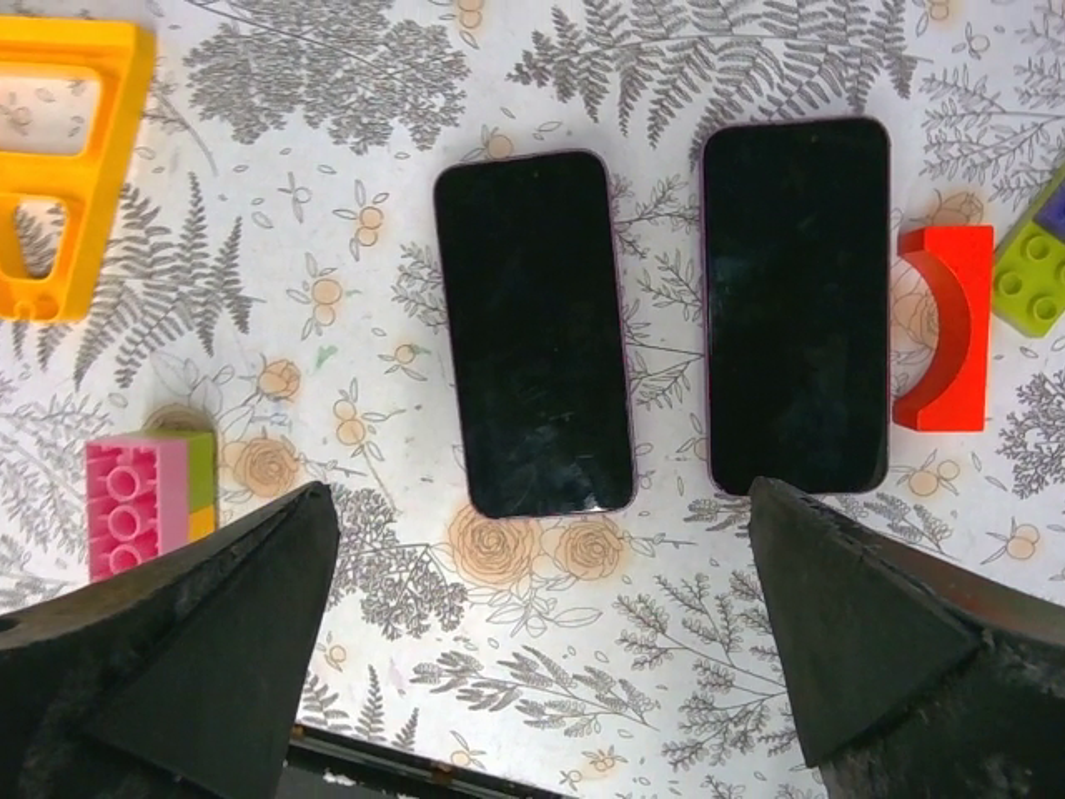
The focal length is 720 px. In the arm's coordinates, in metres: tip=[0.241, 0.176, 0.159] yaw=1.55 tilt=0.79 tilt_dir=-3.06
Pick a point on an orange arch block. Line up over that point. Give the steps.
Orange arch block: at (947, 253)
Going straight down, the gripper lands at: (583, 421)
Offset right in the picture ≈ 0.133 m
Offset up in the picture ≈ 0.063 m
Picture right, in the arm's axes = (cos(yaw), sin(yaw)) = (cos(1.55), sin(1.55)) = (0.021, 1.000)
Picture up, in the arm's axes = (-sin(yaw), cos(yaw)) = (-1.000, 0.021)
Move = offset right * picture right + offset up * picture up = 0.133 * (0.021, 1.000) + 0.063 * (-1.000, 0.021) = (-0.060, 0.134) m
New position = tip + move = (0.241, 0.176) + (-0.060, 0.134) = (0.181, 0.310) m
Distance to move = sqrt((-0.060)^2 + 0.134^2) = 0.147 m
Lined up already (within 0.02 m)? 0.147 >= 0.02, so no
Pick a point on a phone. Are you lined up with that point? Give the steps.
Phone: at (521, 208)
Going straight down, the gripper lands at: (583, 421)
Offset right in the picture ≈ -0.024 m
Offset up in the picture ≈ 0.086 m
Picture right, in the arm's axes = (cos(yaw), sin(yaw)) = (cos(1.55), sin(1.55)) = (0.021, 1.000)
Picture up, in the arm's axes = (-sin(yaw), cos(yaw)) = (-1.000, 0.021)
Move = offset right * picture right + offset up * picture up = -0.024 * (0.021, 1.000) + 0.086 * (-1.000, 0.021) = (-0.087, -0.022) m
New position = tip + move = (0.241, 0.176) + (-0.087, -0.022) = (0.154, 0.154) m
Distance to move = sqrt((-0.087)^2 + (-0.022)^2) = 0.090 m
Lined up (within 0.02 m)? 0.090 >= 0.02, so no
